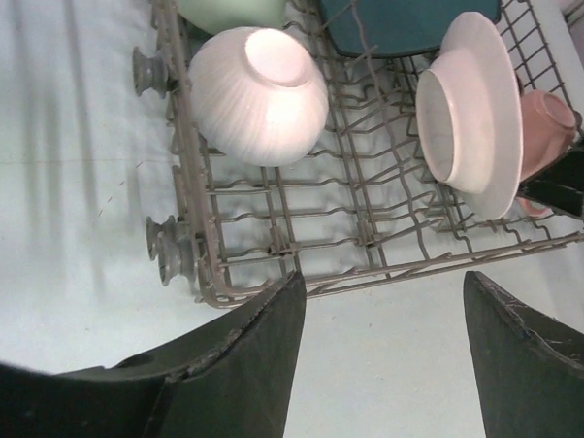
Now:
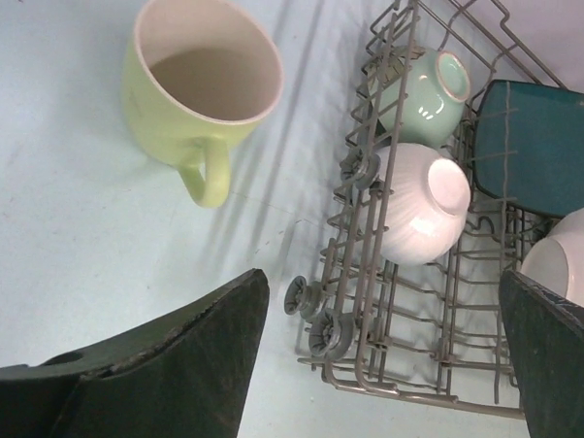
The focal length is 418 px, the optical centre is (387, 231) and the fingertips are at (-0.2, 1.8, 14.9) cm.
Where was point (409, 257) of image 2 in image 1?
[280, 153]
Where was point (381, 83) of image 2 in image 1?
out of view
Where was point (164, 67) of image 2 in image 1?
out of view
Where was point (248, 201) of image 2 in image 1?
[64, 165]
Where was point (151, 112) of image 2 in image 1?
out of view
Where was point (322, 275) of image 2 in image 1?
[179, 208]
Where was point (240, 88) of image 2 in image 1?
out of view
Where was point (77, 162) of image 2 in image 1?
out of view
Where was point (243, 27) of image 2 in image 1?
out of view
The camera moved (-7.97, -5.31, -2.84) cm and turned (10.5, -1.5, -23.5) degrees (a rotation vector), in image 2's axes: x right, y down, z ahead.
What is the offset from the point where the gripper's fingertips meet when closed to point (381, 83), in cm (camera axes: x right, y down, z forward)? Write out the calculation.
Same point in image 1: out of view, so can't triangulate
Depth by eye ~ 37.3 cm
Right of the camera = (x - centre x) * depth / focal length = (381 - 387) * 37.3 / 418 = -0.5 cm
Down from the camera = (y - centre y) * depth / focal length = (83 - 231) * 37.3 / 418 = -13.2 cm
From the fingertips = (right, down, depth) - fingertips = (-0.5, -13.2, 37.3) - (-0.2, 1.8, 14.9) = (-0.3, -15.0, 22.4) cm
Between the fingers? no
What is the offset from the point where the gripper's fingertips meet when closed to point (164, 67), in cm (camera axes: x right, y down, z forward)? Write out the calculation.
Same point in image 1: out of view, so can't triangulate
Depth by eye ~ 27.7 cm
Right of the camera ~ -15.0 cm
Down from the camera ~ -11.0 cm
From the fingertips = (right, down, depth) - fingertips = (-15.0, -11.0, 27.7) - (-0.2, 1.8, 14.9) = (-14.8, -12.8, 12.8) cm
Between the fingers? no
